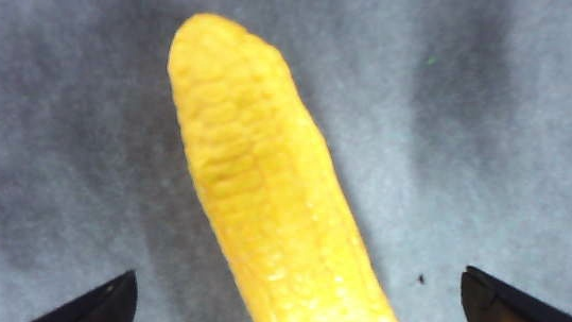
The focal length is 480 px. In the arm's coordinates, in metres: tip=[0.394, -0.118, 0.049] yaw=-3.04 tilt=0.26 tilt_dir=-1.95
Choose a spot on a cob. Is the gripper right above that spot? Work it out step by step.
Cob: at (290, 240)
Where the gripper would land: (300, 285)
Gap right in the image ≈ -0.003 m
Gap up in the image ≈ 0.012 m
Image right, in the arm's axes = (cos(yaw), sin(yaw)) = (cos(-3.04), sin(-3.04)) = (-0.995, -0.101)
Image up, in the arm's axes = (-sin(yaw), cos(yaw)) = (0.101, -0.995)
Move = gap right × image right + gap up × image up = -0.003 × (-0.995, -0.101) + 0.012 × (0.101, -0.995) = (0.004, -0.012) m
Goal = tip + move = (0.394, -0.118) + (0.004, -0.012) = (0.398, -0.130) m
Distance to move = √(0.004² + (-0.012)²) = 0.013 m
Lined up (within 0.02 m)? 0.013 < 0.02, so yes
